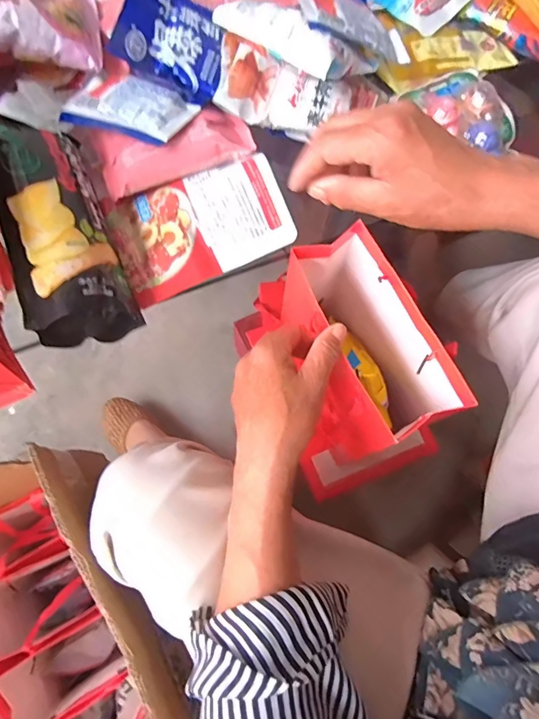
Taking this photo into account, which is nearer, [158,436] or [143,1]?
[143,1]

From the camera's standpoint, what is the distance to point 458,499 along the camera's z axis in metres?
0.763

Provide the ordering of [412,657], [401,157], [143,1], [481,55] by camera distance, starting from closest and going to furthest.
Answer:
[401,157] → [412,657] → [143,1] → [481,55]

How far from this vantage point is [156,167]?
372mm

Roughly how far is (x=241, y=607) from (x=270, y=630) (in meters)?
0.022

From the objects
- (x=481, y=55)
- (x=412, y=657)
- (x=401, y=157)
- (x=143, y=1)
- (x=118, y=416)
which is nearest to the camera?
(x=401, y=157)

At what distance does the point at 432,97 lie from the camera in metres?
0.439

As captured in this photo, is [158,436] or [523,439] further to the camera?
[158,436]

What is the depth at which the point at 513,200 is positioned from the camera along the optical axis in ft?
0.857

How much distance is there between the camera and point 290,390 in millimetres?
305

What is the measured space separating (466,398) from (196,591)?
25.5cm

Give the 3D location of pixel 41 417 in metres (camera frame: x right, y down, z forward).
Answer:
(-0.429, 0.109, 0.792)

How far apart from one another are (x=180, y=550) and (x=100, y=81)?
42.4cm

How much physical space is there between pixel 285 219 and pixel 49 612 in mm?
512

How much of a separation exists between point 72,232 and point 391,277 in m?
0.264

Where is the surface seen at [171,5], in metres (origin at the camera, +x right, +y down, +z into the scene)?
(-0.093, -0.333, 0.405)

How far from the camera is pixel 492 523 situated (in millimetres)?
442

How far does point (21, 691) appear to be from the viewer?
1.542 feet

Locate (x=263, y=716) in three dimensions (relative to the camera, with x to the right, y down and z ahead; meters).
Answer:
(-0.003, 0.203, 0.236)

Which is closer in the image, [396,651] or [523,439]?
[396,651]

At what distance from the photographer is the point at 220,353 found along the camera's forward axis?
846 mm

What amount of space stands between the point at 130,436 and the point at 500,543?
22.93 inches

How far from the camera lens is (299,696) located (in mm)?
249
